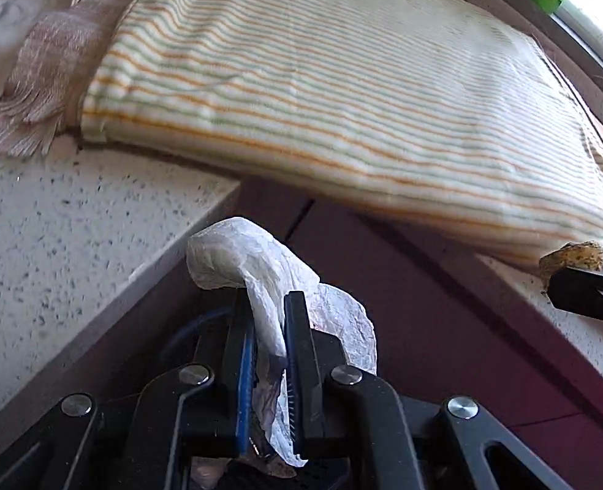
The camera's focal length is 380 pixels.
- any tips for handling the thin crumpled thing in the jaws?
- grip lightly, it could tear
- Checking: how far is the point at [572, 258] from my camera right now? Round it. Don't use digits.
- Thirteen centimetres
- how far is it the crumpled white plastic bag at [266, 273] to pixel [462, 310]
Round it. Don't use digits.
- Twenty-five centimetres
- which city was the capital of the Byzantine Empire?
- Constantinople was the capital of the Byzantine Empire.
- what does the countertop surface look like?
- It's a pale, speckled, stone-like counter.
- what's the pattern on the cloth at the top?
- thin orange and green stripes
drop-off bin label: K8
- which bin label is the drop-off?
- K8
